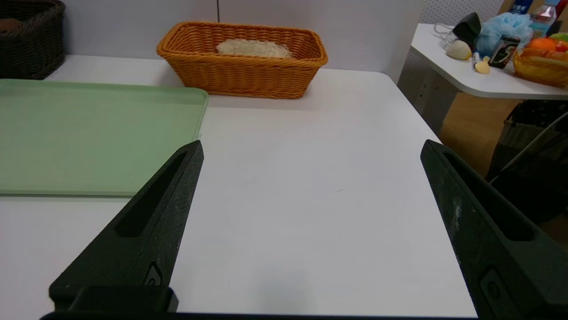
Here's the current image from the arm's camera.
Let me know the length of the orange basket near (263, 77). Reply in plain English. From one end to the other, the orange basket near (263, 77) is roughly 26.8 cm.
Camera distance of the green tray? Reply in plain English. The camera sees the green tray at a depth of 42.0 cm.
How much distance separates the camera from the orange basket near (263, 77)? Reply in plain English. In camera coordinates, the orange basket near (263, 77) has a depth of 51.0 cm.
